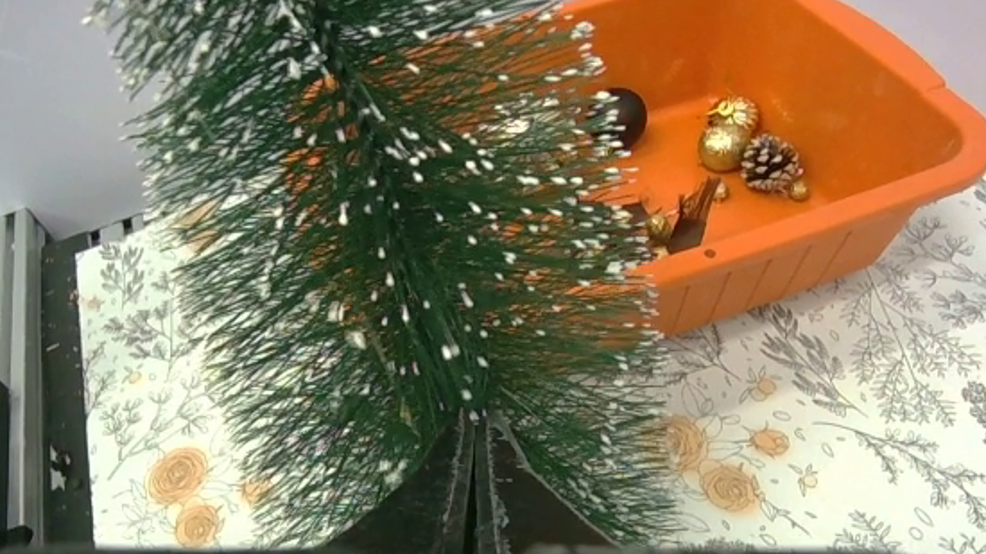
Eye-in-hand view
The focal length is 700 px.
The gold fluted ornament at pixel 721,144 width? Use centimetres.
Looks like 3.3 cm.
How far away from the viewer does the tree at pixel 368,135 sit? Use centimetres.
I'd estimate 13.2 cm.
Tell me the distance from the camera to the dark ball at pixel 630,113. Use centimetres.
Its depth is about 53.8 cm.
